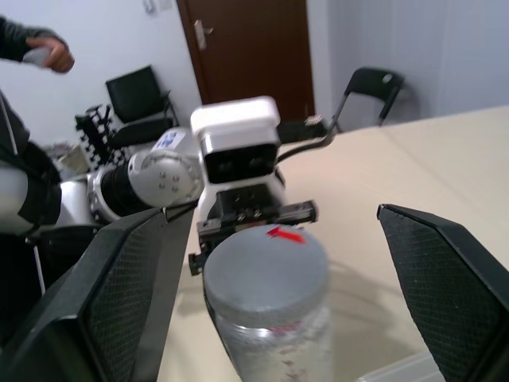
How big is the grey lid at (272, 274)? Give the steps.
Real size ≈ 4.6 cm
Endpoints: (205, 286), (327, 266)
Apparent size = sqrt((327 - 205)^2 + (286 - 266)^2) = 124 px
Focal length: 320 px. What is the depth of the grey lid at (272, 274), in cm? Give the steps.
Depth = focal length * real size / apparent size = 320 * 4.6 / 124 = 11.9 cm
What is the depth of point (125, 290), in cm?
6.8
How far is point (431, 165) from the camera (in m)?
0.49
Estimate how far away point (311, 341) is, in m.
0.12
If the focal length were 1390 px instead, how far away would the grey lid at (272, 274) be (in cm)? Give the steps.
Depth = focal length * real size / apparent size = 1390 * 4.6 / 124 = 51.6 cm
